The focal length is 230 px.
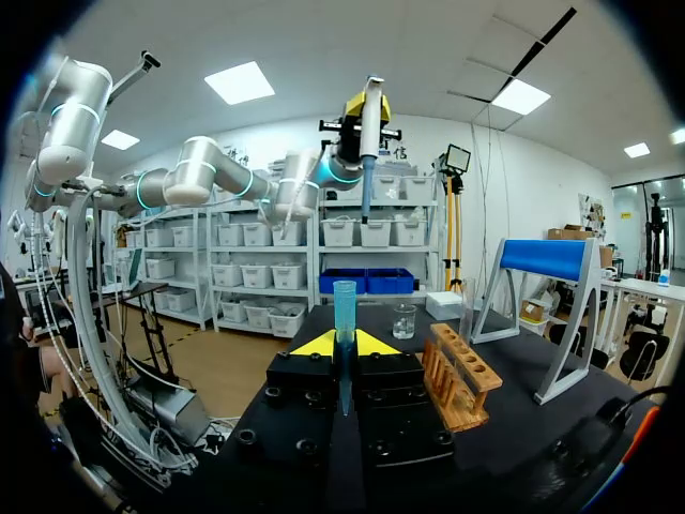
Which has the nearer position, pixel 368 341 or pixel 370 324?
pixel 368 341

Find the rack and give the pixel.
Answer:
(459, 374)

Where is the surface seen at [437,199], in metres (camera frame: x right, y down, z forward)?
(0.835, -0.463, 1.943)

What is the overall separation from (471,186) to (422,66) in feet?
5.15

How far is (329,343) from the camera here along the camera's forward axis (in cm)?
10.6

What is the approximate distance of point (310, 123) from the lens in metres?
2.53

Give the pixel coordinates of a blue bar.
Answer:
[546, 261]

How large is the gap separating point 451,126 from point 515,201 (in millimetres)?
1344

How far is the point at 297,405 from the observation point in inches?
2.61

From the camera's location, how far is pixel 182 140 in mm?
2558

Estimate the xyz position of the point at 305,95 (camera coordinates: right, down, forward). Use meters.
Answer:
(-0.465, -1.725, 2.080)

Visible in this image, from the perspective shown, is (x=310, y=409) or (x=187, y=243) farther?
(x=187, y=243)

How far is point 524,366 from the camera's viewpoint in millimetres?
317

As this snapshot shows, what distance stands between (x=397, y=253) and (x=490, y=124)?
2.29 m

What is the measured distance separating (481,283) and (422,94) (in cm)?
235.6

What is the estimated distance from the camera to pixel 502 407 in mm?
229

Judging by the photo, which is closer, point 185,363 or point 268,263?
point 185,363

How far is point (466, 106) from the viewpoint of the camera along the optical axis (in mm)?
2042

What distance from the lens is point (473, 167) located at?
7.986 ft
